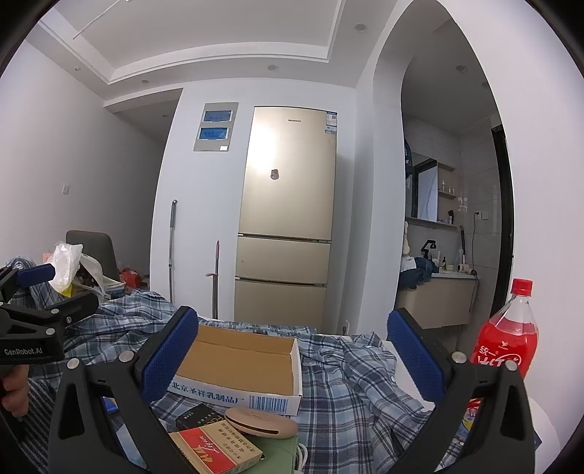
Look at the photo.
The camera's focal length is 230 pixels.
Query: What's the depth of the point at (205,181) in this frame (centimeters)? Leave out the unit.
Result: 171.6
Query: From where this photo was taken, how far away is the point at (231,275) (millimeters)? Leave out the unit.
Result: 1736
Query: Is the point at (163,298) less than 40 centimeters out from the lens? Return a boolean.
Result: false
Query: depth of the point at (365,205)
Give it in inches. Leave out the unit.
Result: 57.0
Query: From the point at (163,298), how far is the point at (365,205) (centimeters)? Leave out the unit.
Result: 131.4
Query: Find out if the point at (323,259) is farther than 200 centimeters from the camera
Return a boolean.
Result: false
